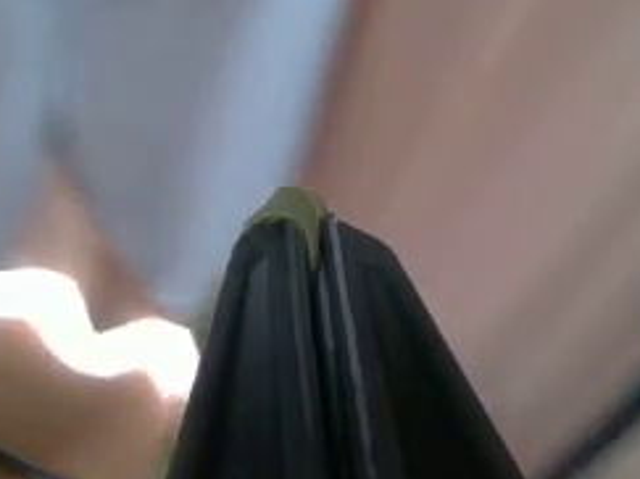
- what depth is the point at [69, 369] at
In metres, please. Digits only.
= 0.968
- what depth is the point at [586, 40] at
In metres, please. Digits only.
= 0.625
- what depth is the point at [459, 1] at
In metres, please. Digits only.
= 0.630
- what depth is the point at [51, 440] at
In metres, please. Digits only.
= 0.905
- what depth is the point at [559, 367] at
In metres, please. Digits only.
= 0.822
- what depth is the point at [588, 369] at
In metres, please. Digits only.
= 0.811
